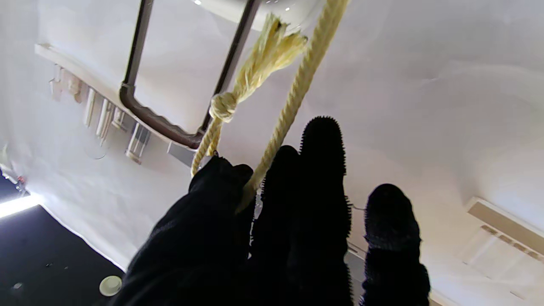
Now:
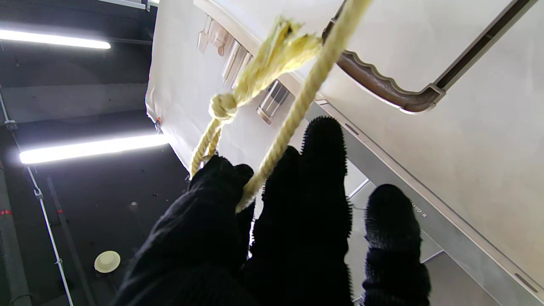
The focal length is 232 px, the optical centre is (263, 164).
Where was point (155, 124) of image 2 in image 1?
[17, 185]
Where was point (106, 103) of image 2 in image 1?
out of view
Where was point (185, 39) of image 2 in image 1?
[34, 88]
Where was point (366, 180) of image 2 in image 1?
hidden
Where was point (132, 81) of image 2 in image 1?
out of view
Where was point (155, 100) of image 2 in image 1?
[11, 157]
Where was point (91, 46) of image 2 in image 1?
out of view
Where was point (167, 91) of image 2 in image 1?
[25, 146]
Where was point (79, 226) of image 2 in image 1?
out of view
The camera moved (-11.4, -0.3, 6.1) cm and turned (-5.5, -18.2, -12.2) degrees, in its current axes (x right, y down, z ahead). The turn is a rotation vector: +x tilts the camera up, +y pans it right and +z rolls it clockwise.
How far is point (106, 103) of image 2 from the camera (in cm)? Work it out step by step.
In image 1: out of view, so can't triangulate
Depth by eye ≈ 237.4 cm
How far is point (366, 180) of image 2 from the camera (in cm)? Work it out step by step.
In image 1: hidden, so can't triangulate
Depth by eye ≈ 46.0 cm
